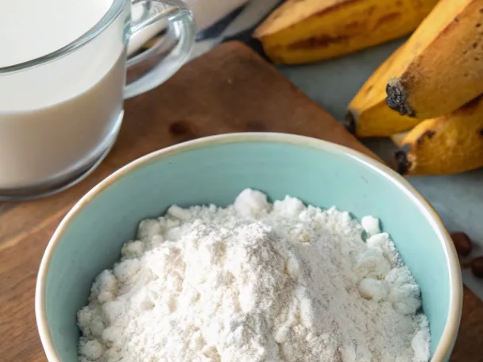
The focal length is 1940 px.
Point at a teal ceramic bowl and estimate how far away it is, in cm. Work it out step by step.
Position in the image: (222, 187)
Endpoints: (36, 286), (460, 286)
Apparent span = 460 - 36 = 424 px
Physical span ~ 17.2 cm
Distance = focal length * physical span / apparent span = 1940 * 17.2 / 424 = 78.7 cm
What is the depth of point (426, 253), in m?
0.788
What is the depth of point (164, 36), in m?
0.906
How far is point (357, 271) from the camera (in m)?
0.792
